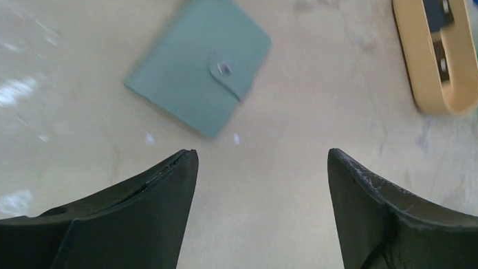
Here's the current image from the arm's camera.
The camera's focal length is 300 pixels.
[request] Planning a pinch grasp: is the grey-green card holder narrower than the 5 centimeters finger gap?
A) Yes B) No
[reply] B
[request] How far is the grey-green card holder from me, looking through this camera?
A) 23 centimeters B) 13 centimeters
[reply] A
